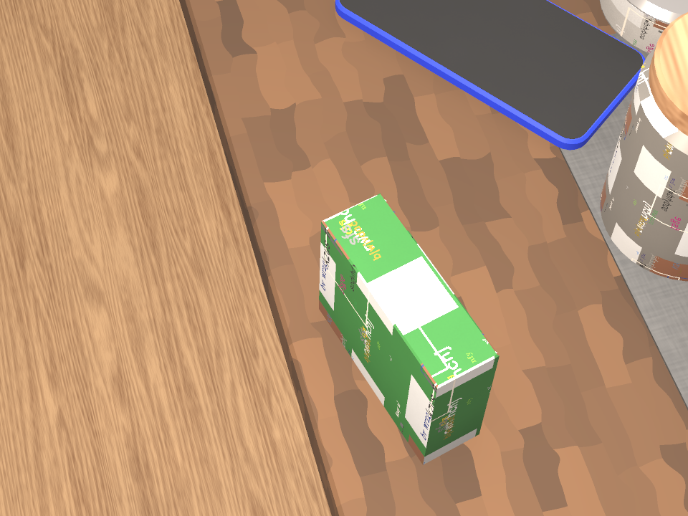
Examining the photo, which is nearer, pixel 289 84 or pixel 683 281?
pixel 683 281

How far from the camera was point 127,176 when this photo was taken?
1.558 meters

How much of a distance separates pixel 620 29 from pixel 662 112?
163 millimetres

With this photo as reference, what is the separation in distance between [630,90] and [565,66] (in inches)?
1.42

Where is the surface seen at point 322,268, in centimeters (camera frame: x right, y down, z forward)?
(-1.0, 0.5, 63.1)

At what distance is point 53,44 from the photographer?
165.6 centimetres

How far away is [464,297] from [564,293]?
0.048 metres

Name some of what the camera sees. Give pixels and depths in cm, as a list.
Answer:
- box [404,328]: 57.4 cm

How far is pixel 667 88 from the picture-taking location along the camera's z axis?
591 millimetres

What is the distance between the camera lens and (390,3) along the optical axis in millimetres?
756

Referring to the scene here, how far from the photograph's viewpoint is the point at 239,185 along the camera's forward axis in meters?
0.710

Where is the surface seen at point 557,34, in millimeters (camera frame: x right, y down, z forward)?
(113, -118, 748)

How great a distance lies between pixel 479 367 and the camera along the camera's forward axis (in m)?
0.567

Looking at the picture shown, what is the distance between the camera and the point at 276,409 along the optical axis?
4.633 feet

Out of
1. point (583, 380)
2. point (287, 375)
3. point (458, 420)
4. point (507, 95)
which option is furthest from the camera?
point (287, 375)

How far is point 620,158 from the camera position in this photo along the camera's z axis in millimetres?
648

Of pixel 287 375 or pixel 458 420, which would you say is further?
pixel 287 375

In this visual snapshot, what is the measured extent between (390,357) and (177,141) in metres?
1.025
